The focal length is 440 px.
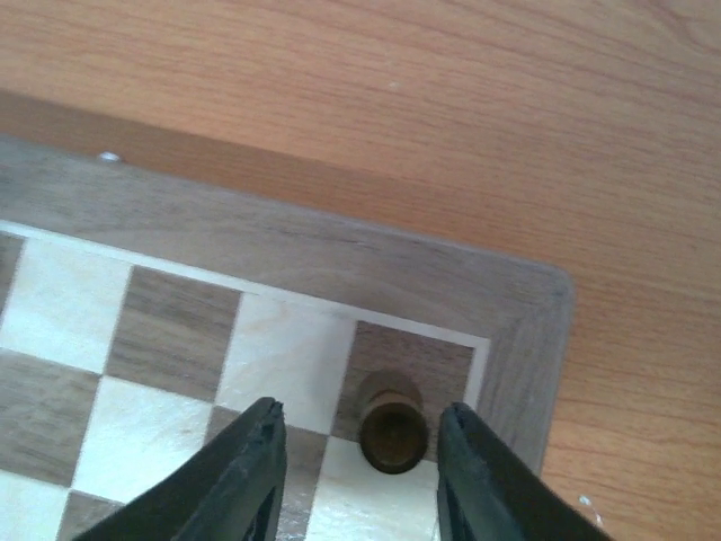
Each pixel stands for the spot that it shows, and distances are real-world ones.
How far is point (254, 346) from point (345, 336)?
0.078ft

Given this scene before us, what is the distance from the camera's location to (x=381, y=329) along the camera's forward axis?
11.3 cm

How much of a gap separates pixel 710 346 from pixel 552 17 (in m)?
0.12

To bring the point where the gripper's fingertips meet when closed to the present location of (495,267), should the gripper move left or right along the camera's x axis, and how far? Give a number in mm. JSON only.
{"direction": "right", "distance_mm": 33}

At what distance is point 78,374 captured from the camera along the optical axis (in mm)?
114

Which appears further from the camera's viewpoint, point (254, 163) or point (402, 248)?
point (254, 163)

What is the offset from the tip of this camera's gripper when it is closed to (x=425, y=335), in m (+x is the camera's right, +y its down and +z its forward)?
(0.015, -0.016, 0.017)

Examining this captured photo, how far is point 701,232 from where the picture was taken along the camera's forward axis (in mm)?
137

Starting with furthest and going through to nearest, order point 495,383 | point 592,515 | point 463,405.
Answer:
point 592,515 → point 495,383 → point 463,405

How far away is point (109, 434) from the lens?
113mm

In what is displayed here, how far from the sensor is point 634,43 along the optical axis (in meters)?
0.14

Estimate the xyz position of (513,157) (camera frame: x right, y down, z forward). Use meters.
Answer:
(0.049, -0.035, 0.140)

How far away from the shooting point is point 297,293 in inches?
4.49

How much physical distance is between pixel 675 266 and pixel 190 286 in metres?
0.14

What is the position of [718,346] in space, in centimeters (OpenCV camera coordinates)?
(11.0, 2.4, 13.4)

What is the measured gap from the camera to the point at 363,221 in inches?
4.57

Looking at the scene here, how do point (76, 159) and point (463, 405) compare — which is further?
point (76, 159)

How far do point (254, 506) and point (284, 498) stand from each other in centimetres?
3.6

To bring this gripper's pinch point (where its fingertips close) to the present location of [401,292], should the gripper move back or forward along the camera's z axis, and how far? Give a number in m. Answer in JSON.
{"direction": "forward", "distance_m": 0.018}

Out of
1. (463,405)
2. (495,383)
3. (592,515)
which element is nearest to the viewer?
(463,405)

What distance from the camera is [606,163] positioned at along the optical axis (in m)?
0.14

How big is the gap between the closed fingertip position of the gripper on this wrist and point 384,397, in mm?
10

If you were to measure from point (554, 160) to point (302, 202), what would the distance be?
0.268ft

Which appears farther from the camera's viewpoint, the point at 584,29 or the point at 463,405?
the point at 584,29

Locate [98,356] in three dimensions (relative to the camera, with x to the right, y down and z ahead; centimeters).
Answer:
(-6.9, 2.3, 11.4)

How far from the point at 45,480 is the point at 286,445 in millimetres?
63

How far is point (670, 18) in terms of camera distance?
14.2 centimetres
